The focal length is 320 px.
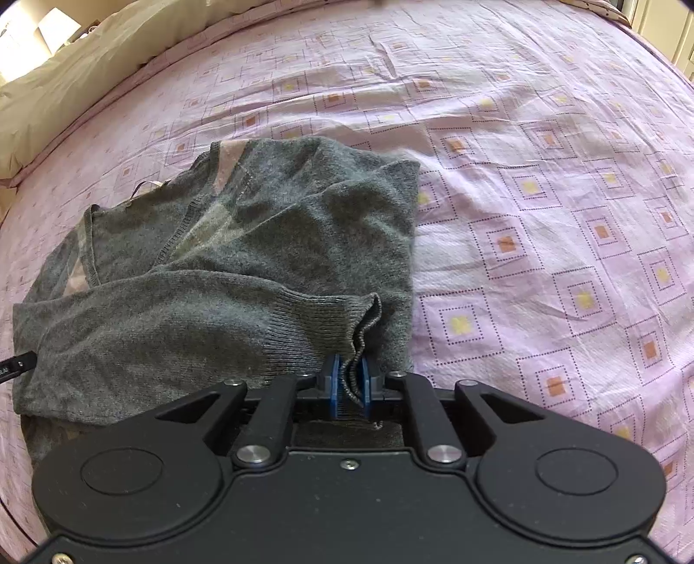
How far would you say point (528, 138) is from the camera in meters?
0.21

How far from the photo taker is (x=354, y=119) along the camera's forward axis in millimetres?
242

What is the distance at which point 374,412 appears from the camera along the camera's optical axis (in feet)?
0.31

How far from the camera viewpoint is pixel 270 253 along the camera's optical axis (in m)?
0.20

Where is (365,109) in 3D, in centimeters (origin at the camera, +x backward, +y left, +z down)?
(-24.7, -1.1, -15.0)

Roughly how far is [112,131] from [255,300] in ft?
1.48

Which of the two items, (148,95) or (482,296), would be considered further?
(148,95)

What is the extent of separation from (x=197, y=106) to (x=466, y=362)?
0.38 meters

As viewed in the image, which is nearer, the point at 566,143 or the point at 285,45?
the point at 566,143

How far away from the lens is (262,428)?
65 mm

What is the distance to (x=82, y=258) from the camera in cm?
24.9

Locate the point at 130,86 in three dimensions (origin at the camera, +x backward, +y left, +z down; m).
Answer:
(-0.417, 0.415, -0.375)

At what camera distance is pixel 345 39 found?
311 millimetres

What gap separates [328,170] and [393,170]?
0.152ft

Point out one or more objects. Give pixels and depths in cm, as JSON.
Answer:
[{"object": "pink patterned bed sheet", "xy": [541, 182], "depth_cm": 19.4}, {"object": "small grey knitted sweater", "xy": [243, 242], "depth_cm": 20.6}]

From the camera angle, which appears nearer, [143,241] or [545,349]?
[545,349]

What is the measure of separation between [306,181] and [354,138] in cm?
5.6

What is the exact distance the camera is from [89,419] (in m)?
0.15
